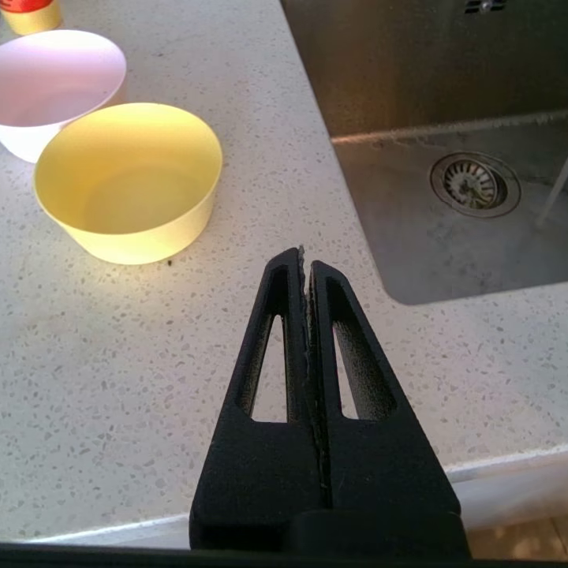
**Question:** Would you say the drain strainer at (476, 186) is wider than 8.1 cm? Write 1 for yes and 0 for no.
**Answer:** 1

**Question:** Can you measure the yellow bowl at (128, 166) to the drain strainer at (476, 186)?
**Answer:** That's roughly 461 mm.

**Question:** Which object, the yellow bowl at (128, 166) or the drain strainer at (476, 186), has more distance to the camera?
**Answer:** My answer is the drain strainer.

